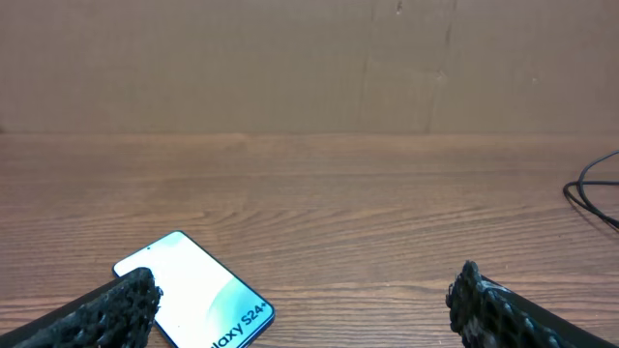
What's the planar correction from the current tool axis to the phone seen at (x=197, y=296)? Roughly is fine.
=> 99 millimetres to the left, 145 millimetres down
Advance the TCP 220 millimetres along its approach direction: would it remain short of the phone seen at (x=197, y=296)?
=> No
